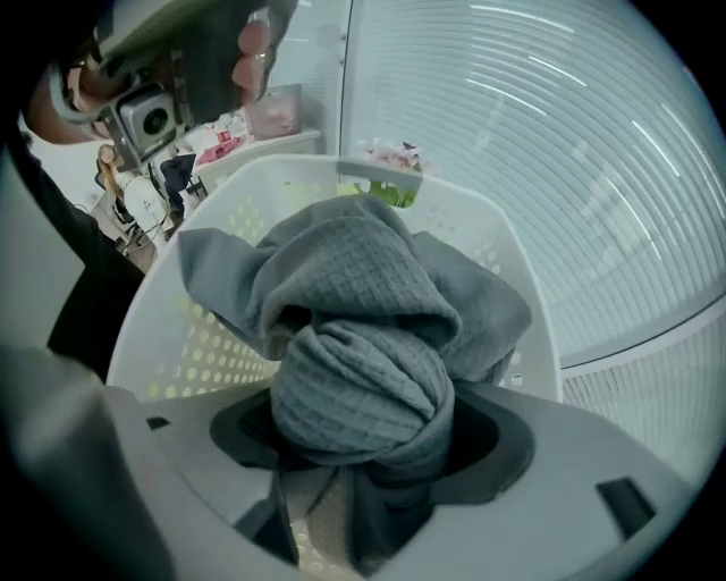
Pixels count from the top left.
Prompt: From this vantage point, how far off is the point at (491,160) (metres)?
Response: 0.255 metres.

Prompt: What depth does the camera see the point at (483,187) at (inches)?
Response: 11.9 inches.

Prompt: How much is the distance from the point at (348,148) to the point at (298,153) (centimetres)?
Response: 26.7 centimetres.

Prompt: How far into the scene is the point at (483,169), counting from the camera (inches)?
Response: 11.0 inches.

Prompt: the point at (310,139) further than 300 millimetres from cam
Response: Yes.

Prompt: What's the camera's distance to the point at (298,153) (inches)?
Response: 26.4 inches.

